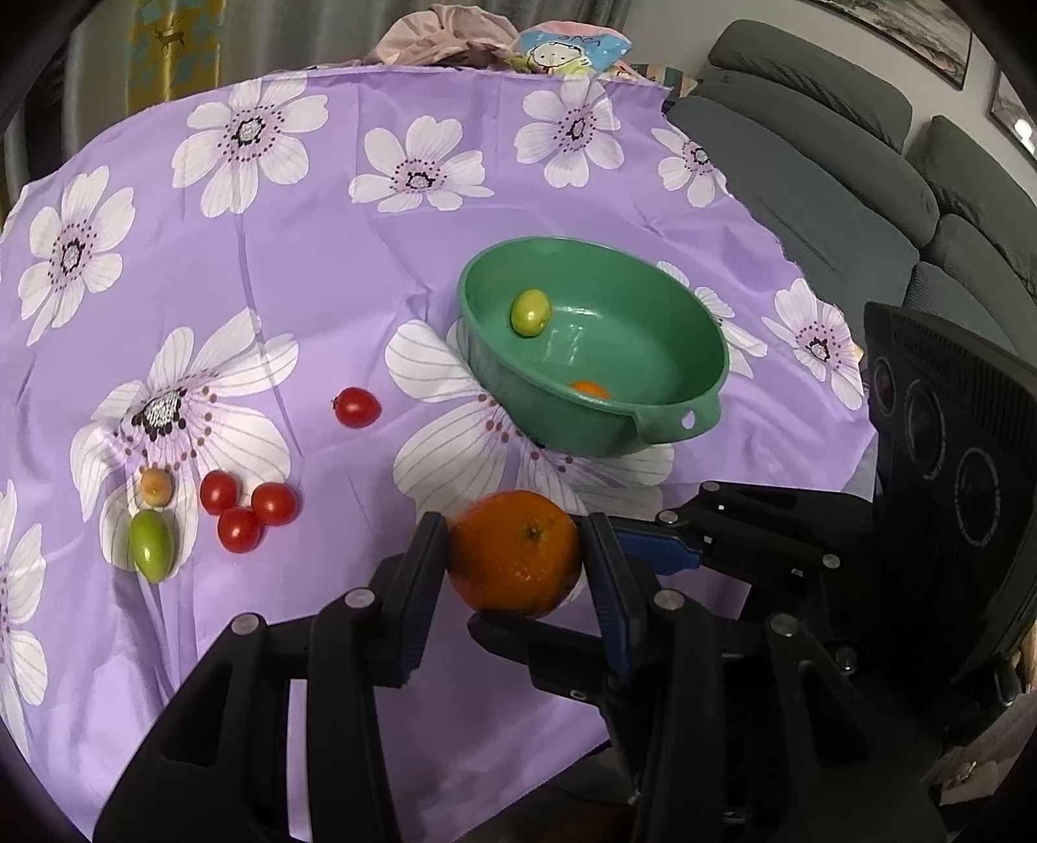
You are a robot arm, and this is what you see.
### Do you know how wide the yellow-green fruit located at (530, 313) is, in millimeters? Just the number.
36

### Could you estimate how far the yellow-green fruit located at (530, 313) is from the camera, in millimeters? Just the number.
333

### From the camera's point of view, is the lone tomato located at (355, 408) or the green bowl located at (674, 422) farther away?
lone tomato

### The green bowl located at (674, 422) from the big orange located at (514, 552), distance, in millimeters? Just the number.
144

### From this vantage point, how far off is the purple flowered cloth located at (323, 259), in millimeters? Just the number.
371

